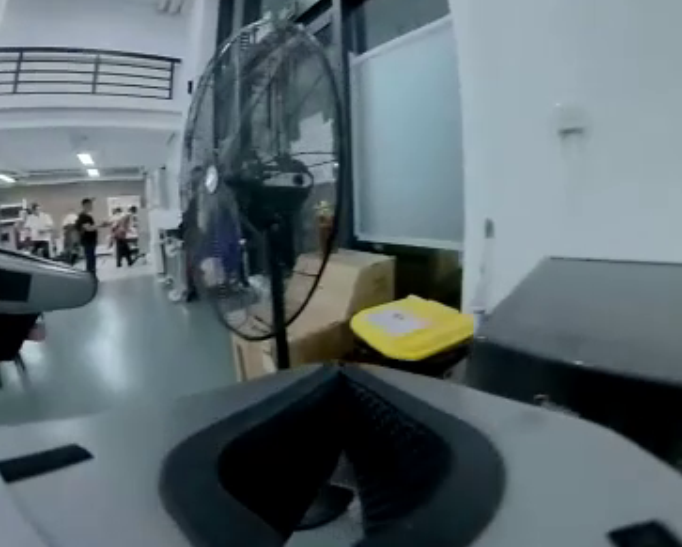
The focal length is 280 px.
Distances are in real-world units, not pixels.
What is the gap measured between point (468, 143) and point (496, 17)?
49.2 cm

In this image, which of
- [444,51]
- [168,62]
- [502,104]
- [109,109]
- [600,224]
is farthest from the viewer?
[168,62]

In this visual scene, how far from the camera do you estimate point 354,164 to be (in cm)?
181.9

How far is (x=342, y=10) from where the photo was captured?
1.467m

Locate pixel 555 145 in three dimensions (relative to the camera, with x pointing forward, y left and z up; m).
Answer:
(0.714, -0.686, 0.384)

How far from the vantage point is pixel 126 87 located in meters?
3.396

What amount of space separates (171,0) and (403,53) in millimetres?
5125

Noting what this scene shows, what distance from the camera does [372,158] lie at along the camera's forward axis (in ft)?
5.555

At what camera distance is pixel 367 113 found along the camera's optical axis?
5.376 ft

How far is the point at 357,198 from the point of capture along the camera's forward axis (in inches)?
73.33

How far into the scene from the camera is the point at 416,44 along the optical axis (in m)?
1.272

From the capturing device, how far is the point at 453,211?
1.387 metres

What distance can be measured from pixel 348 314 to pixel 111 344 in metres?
1.971

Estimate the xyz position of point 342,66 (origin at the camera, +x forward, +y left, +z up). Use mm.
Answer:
(1593, -10, 1373)

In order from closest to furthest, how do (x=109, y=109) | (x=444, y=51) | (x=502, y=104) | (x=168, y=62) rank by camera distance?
(x=502, y=104)
(x=444, y=51)
(x=109, y=109)
(x=168, y=62)

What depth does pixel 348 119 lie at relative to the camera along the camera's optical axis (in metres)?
1.736

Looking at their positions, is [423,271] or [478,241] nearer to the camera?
[478,241]

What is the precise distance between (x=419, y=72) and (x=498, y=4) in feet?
2.243

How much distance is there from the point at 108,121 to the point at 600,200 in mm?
5613

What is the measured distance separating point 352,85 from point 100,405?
97.89 inches

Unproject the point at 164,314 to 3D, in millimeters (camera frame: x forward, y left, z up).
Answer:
(2547, 1714, -444)

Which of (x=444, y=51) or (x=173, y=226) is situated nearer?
(x=444, y=51)
